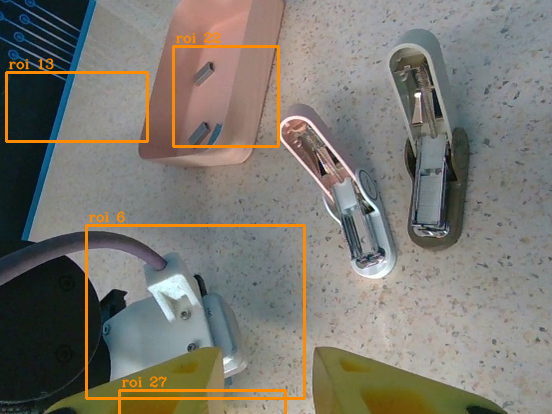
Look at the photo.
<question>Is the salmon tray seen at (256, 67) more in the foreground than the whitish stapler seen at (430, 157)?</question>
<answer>no</answer>
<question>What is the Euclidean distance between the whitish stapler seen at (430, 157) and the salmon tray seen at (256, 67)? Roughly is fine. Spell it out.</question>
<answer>one hundred seventy-eight millimetres</answer>
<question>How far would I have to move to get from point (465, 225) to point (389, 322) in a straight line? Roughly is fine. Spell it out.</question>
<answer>sixty-nine millimetres</answer>
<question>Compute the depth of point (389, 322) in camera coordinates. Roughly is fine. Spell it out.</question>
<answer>two hundred twenty-six millimetres</answer>
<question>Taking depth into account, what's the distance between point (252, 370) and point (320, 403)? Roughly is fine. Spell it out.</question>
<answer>two hundred thirteen millimetres</answer>
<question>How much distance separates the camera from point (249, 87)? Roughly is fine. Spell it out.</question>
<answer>three hundred twenty-five millimetres</answer>
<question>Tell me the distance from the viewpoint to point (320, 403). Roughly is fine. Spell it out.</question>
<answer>eighty-two millimetres</answer>
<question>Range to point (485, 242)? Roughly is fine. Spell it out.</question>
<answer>two hundred six millimetres</answer>
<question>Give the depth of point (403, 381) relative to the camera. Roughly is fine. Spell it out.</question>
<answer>seventy-one millimetres</answer>
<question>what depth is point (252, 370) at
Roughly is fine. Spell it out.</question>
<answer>two hundred seventy-nine millimetres</answer>
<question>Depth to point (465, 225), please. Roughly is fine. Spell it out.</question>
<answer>two hundred fourteen millimetres</answer>
